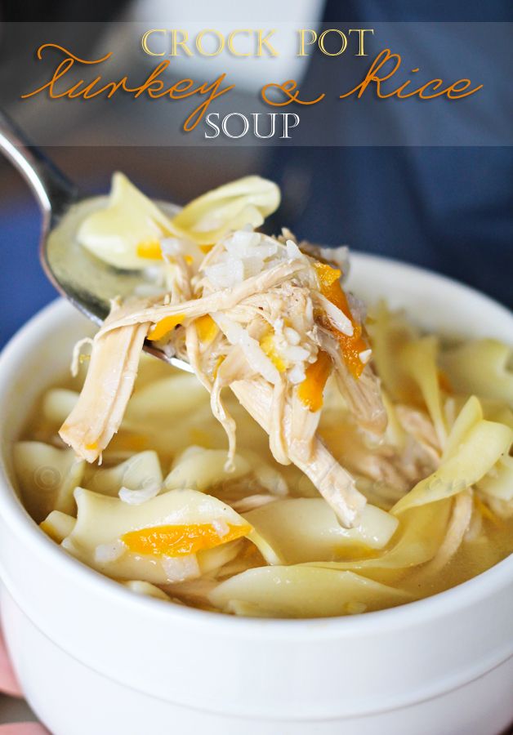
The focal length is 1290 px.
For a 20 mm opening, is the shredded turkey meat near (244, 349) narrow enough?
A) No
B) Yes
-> A
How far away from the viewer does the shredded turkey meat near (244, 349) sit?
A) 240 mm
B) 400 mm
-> A
